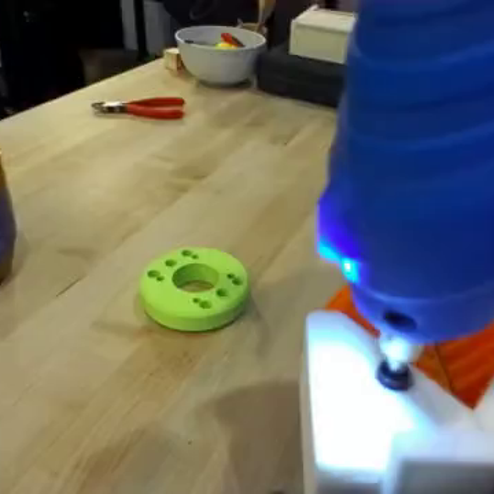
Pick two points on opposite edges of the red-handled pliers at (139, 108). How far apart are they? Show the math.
True size ≈ 12.8 cm
Opposite edges: (92, 108), (181, 108)
Size in the image = 181 − 92 = 89 px
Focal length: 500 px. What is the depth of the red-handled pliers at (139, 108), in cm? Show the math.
Distance from the camera = focal length × true size / size in the image = 500 × 12.8 / 89 = 71.9 cm
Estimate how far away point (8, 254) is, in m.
0.410
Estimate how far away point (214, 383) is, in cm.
34.9
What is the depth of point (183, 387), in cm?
34.5
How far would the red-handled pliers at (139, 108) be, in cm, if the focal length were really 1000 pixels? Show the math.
Distance from the camera = focal length × true size / size in the image = 1000 × 12.8 / 89 = 143.8 cm
